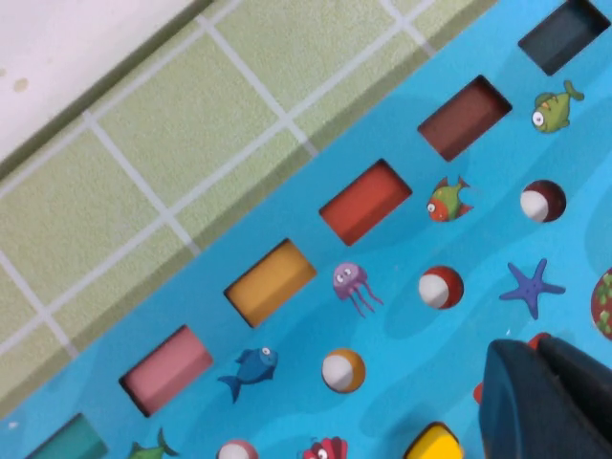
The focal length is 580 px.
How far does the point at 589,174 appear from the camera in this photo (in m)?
0.165

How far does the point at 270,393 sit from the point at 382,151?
0.076 metres

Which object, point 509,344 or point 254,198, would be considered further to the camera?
point 254,198

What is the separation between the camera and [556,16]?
0.574 feet

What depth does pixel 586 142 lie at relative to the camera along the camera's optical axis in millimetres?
167

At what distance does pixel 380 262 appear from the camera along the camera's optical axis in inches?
6.48

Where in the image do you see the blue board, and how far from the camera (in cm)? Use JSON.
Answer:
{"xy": [402, 326], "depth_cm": 16.2}

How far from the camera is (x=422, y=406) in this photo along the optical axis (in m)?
0.159

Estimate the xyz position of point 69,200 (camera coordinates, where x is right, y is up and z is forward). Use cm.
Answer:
(-7.3, 1.1, 18.0)

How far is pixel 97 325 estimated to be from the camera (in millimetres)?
174

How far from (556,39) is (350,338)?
107 mm

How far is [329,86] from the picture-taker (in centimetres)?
18.0

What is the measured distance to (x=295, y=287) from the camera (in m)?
0.169

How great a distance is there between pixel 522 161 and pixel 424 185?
2.8cm

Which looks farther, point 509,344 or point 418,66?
point 418,66

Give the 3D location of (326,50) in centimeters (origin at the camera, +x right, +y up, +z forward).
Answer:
(0.6, 5.8, 18.2)
